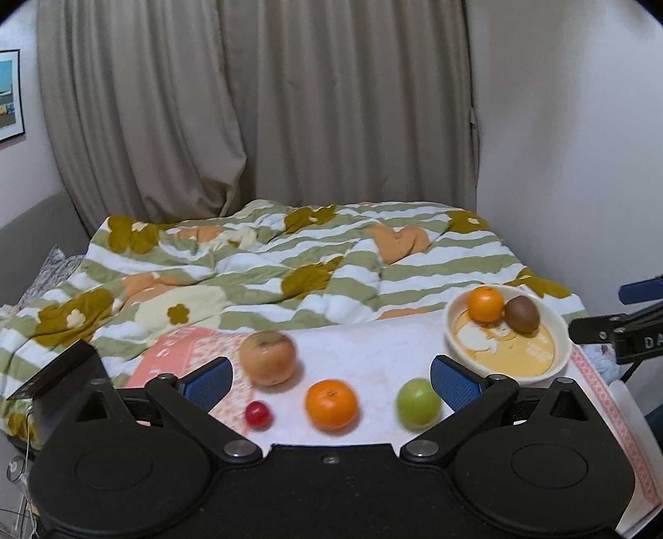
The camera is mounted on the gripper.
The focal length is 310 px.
[request] Tell me the distance between the camera and the point at (420, 190). [millimeters] Roughly is fine. Tell me briefly.
[reply] The point at (420, 190) sits about 1502mm away.
[request] Can you see whether the point at (526, 251) or the point at (347, 470) is farther from the camera? Tell me briefly.
[reply] The point at (526, 251) is the more distant one.
[request] Please report the distance between the lens and the point at (511, 262). [millimeters] Roughly is fine. Tell me briefly.
[reply] Approximately 856mm.
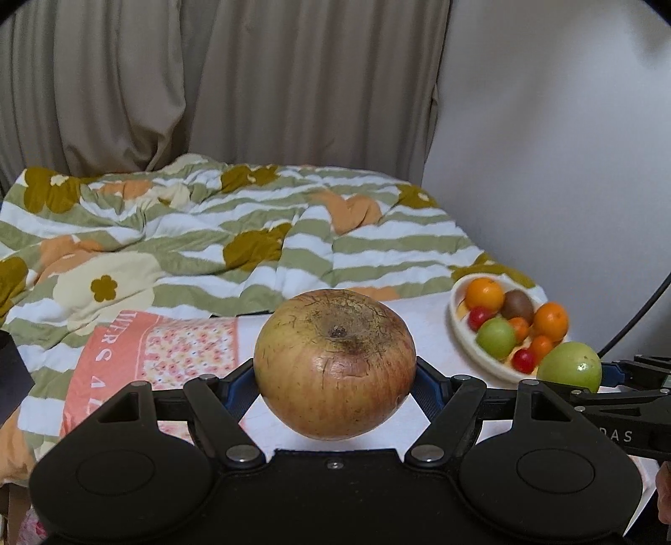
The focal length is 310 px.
[request] Tell me the distance between the camera and the point at (488, 343). [millimeters] Roughly is fine. Tell me briefly.
[reply] The point at (488, 343) sits about 340mm away.
[request] Can you see whether the point at (531, 371) or the point at (192, 398) is farther from the camera? Tell me briefly.
[reply] The point at (531, 371) is the more distant one.
[request] Please report the distance between the lens and the point at (243, 245). [millimeters] Roughly is fine. Tell me briefly.
[reply] Approximately 738mm.
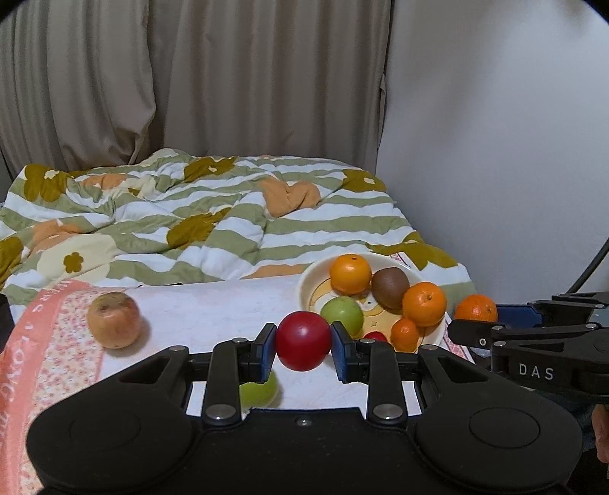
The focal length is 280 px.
[request] Tell me the distance between the camera and the point at (365, 243). [millimeters] Roughly is fine. Tell me briefly.
[reply] The point at (365, 243) sits about 761mm away.
[request] Can you see whether the point at (254, 82) or the point at (363, 162) is farther from the camera? Tell me briefly.
[reply] The point at (363, 162) is the more distant one.
[request] Please report the distance between the lens and the point at (433, 218). [millimeters] Roughly is fine. Tell me briefly.
[reply] Approximately 992mm.
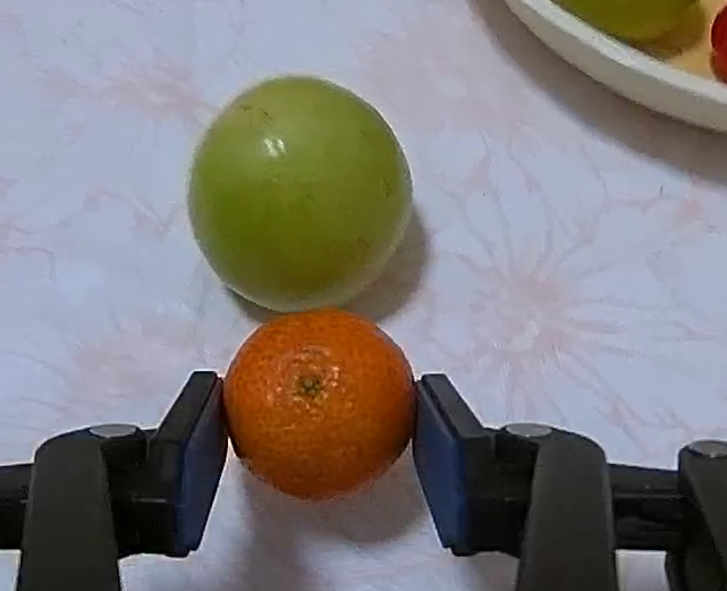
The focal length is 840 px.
[request] Tell me the distance between the camera and the point at (649, 294). [millimeters] Roughly is fine. Tell me briefly.
[reply] The point at (649, 294) sits about 211mm away.
[request] Can you see whether the point at (702, 396) or the point at (211, 114) is farther from the camera? Tell me briefly.
[reply] The point at (211, 114) is the more distant one.
[request] Please report the distance between the lens and the point at (109, 91). [millimeters] Roughly is fine. Tell me briefly.
[reply] Approximately 248mm.
